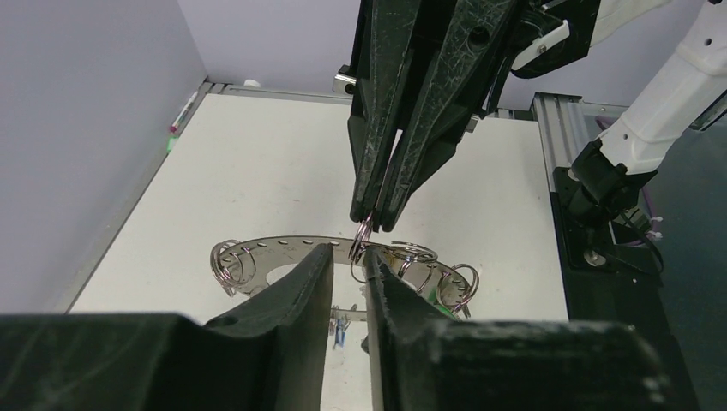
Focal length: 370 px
### does the point at 402,181 sit closer to the lens than the point at 165,25 does
True or false?
True.

### Is the distance from the camera to the point at 555,297 smaller than the distance from the camera to the point at 488,160? True or false?
True.

### Where along the depth axis is the point at 654,333, counting from the camera?
Estimated at 48.7 centimetres.

### Which sits further from the lens, the point at 287,370 or the point at 654,265?
The point at 654,265.

